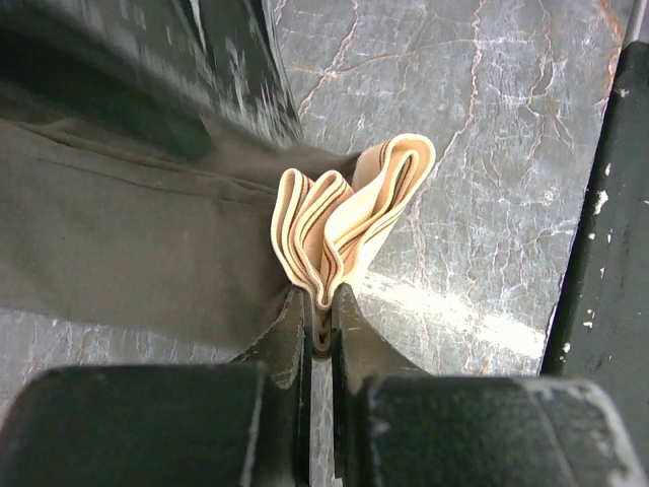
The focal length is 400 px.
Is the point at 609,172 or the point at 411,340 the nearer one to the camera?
the point at 411,340

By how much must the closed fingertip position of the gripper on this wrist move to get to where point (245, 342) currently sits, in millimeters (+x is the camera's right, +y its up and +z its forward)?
(-33, -21, 14)

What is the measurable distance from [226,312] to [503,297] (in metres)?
0.119

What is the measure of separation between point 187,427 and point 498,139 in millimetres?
198

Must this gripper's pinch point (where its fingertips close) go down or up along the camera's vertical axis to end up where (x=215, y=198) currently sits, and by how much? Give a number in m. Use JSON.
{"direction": "up", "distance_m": 0.039}

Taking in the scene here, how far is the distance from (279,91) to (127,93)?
0.055 metres

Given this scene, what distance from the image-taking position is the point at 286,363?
0.257 feet

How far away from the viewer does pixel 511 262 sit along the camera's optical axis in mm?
178

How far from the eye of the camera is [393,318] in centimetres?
17.0

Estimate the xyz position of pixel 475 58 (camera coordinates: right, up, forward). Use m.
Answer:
(0.075, 0.097, 0.205)

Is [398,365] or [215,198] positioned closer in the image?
[398,365]

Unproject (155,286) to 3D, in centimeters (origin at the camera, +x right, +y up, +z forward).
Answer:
(-7.3, -1.7, 16.7)

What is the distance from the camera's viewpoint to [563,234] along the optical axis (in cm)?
18.2

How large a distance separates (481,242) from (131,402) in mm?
170

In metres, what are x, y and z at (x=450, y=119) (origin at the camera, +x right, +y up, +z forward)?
(0.059, 0.062, 0.195)

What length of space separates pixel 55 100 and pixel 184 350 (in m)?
0.100

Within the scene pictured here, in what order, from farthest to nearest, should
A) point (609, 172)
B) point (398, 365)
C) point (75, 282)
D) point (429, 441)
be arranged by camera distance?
1. point (609, 172)
2. point (75, 282)
3. point (398, 365)
4. point (429, 441)

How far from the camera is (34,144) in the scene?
177 mm

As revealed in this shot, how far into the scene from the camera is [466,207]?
184mm

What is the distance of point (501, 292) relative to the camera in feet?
0.572

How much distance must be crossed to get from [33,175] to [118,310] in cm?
7.5

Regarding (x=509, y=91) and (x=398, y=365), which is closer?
(x=398, y=365)

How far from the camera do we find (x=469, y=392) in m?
0.033

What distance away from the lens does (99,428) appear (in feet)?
0.104

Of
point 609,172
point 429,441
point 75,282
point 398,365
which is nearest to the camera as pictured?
point 429,441

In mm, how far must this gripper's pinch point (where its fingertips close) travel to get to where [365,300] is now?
28

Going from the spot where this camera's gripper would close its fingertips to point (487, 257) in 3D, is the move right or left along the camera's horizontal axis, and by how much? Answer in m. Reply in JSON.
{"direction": "right", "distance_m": 0.072}
